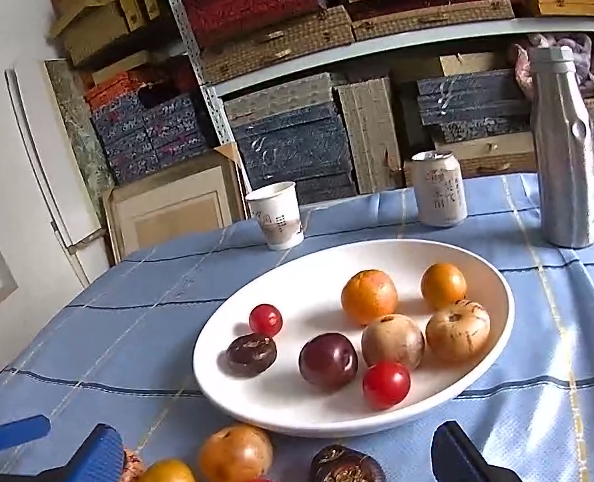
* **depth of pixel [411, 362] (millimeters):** 258
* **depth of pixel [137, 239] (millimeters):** 1602
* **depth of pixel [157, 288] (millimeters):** 595
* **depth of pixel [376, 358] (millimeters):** 263
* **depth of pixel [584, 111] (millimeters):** 325
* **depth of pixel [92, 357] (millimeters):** 442
